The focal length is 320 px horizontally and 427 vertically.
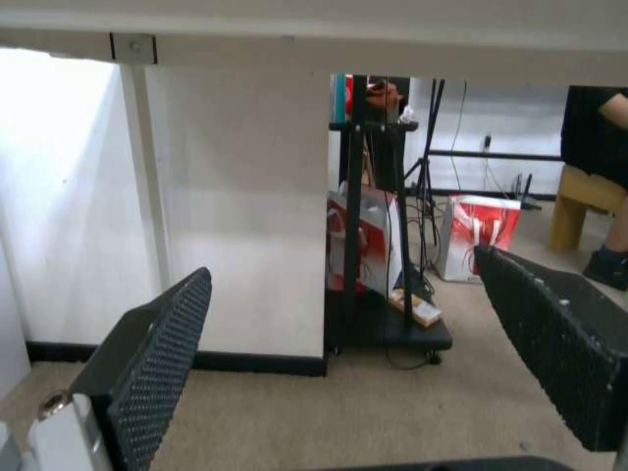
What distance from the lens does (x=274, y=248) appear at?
2.939 ft

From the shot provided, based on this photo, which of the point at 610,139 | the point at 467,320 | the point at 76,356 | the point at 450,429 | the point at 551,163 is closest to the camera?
the point at 450,429

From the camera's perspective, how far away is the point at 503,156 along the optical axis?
2642 millimetres

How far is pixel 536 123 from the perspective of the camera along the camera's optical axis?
9.107 ft

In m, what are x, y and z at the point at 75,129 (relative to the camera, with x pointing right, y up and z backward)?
(-0.625, 0.217, -0.823)

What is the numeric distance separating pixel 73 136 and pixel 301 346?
29.88 inches

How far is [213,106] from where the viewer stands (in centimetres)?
79.6

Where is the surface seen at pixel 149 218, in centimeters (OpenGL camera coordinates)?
(-43.0, 4.2, -82.8)

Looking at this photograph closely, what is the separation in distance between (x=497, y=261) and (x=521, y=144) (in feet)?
10.863

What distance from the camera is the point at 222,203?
0.861 meters

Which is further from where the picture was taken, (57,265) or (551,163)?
(551,163)

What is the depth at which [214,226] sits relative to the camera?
87.9cm

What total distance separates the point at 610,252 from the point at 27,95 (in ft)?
7.688

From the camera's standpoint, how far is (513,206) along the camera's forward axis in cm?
144.1

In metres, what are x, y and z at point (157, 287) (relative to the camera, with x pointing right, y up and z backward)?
(-0.435, -0.098, -0.883)

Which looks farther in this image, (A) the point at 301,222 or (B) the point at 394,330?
(B) the point at 394,330

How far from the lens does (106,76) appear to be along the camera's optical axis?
78.8 centimetres

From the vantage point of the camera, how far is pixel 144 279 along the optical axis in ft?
3.072

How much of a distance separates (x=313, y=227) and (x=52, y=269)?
0.777 m

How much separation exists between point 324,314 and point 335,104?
1.558ft

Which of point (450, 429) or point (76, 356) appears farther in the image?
point (76, 356)

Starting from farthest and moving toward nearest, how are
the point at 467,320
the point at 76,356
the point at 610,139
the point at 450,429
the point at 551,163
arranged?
the point at 551,163 > the point at 610,139 > the point at 467,320 > the point at 76,356 > the point at 450,429

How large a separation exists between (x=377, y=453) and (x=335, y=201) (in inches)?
23.78
